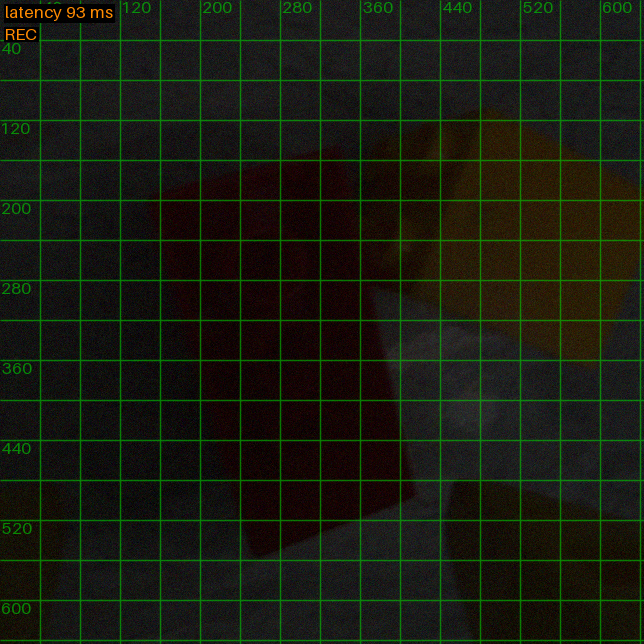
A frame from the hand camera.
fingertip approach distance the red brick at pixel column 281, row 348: 0.016 meters
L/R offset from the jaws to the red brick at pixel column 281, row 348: right by 0.005 meters
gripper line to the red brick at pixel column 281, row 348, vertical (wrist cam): up by 0.022 meters
